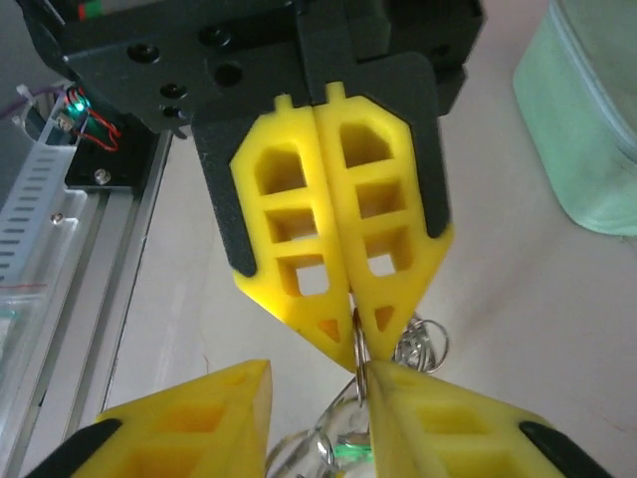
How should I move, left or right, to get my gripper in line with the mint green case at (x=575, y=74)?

Right for the mint green case at (x=575, y=74).

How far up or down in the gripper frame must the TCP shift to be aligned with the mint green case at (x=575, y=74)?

The gripper should go 5.1 centimeters up.

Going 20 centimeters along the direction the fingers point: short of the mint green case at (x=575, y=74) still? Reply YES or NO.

YES.

